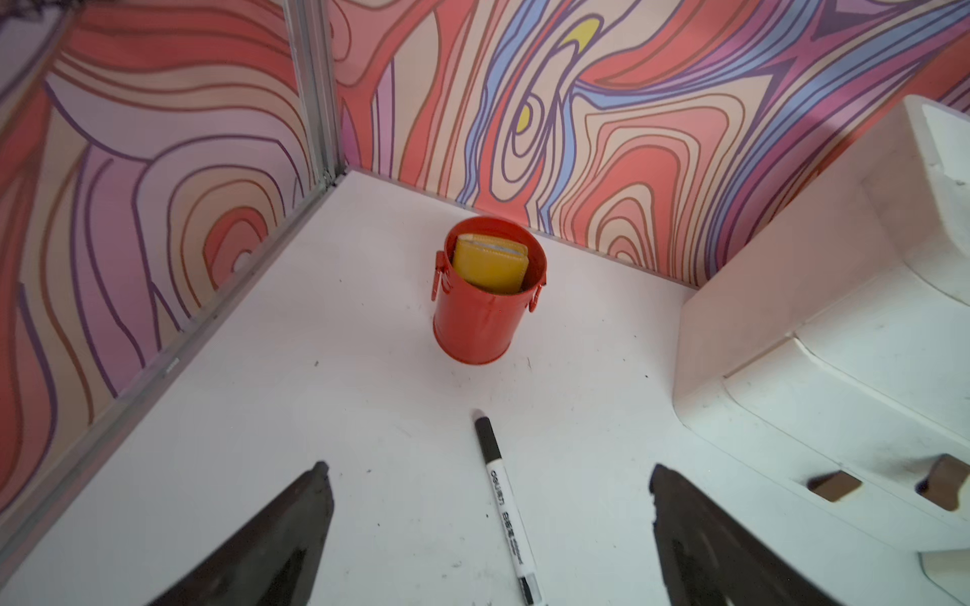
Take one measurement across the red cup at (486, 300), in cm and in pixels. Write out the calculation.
Real span ≈ 13.9 cm
Edge pixels: (478, 364), (497, 219)
Span in the image = √((497 - 478)² + (364 - 219)²) = 146 px
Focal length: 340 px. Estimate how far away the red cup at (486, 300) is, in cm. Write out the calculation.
Depth = focal length × real span / span in the image = 340 × 13.9 / 146 = 32.4 cm
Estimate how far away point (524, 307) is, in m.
0.307
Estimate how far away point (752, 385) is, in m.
0.297
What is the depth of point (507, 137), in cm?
45.2
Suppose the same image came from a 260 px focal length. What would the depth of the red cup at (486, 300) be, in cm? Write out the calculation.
Depth = focal length × real span / span in the image = 260 × 13.9 / 146 = 24.8 cm
